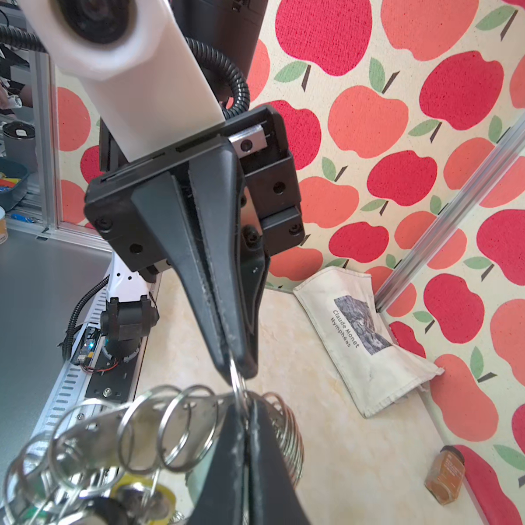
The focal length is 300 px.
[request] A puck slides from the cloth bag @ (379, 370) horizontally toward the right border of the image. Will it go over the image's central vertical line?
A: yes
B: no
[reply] B
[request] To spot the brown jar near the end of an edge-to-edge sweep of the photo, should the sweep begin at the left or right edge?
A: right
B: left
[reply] B
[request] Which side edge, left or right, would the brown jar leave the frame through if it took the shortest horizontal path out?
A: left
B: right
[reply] B
